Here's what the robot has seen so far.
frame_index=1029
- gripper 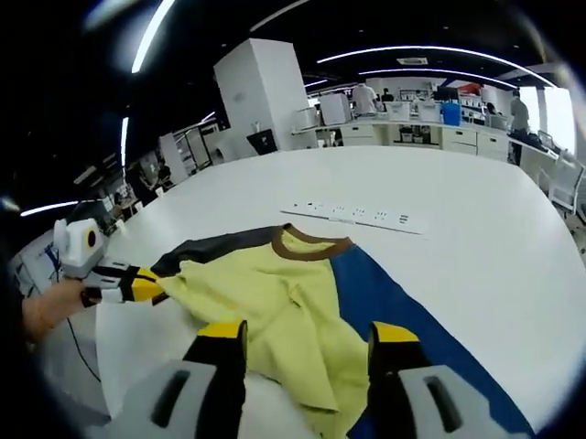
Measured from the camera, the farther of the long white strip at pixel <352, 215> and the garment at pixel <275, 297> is the long white strip.
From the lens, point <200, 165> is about 5.604 metres away.
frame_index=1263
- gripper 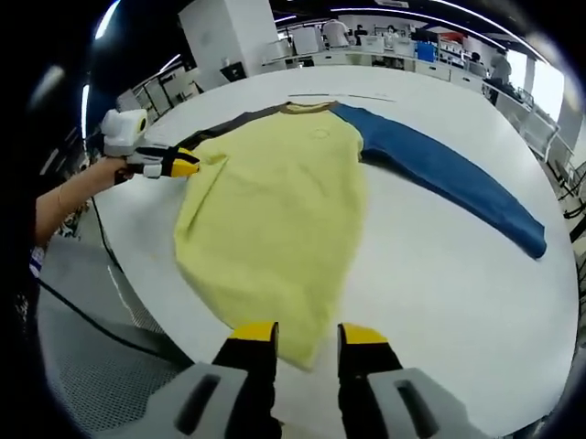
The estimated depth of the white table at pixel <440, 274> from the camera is 0.133 metres.
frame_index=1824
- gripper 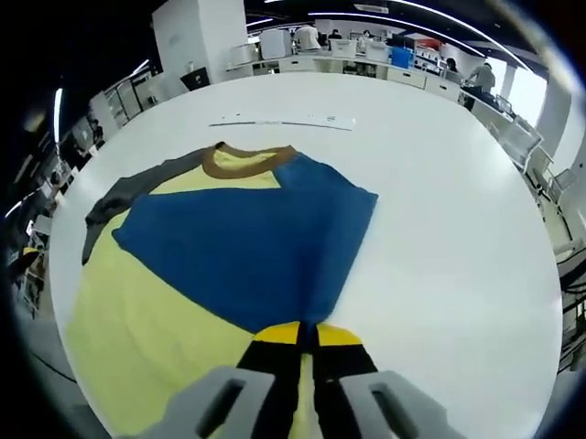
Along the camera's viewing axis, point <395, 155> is 0.225 metres out.
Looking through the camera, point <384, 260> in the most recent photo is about 0.143 metres away.
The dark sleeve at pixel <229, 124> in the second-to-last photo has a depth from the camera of 0.386 metres.
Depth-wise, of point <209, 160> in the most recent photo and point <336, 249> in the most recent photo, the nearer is point <336, 249> in the most recent photo.
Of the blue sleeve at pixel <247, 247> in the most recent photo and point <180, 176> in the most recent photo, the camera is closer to the blue sleeve at pixel <247, 247> in the most recent photo.
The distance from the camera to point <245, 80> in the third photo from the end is 2.155 metres.
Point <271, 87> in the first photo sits 2.222 metres from the camera.
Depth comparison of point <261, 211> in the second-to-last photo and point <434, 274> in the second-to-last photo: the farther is point <261, 211> in the second-to-last photo.
